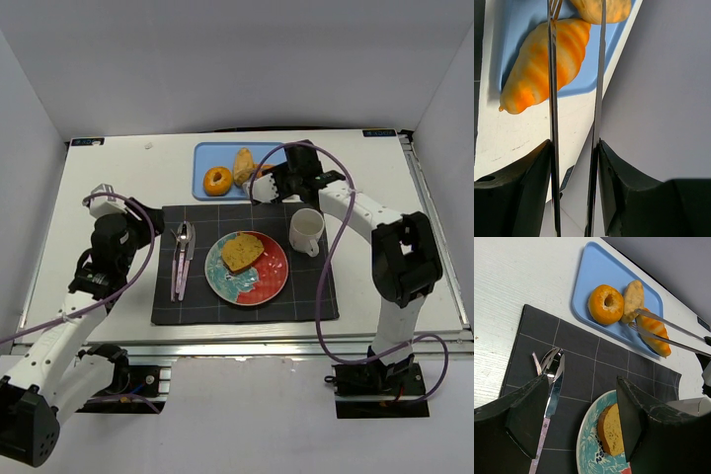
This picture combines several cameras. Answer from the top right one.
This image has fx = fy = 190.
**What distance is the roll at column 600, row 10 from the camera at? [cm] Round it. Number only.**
22

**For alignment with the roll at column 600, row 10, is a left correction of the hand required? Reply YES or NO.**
NO.

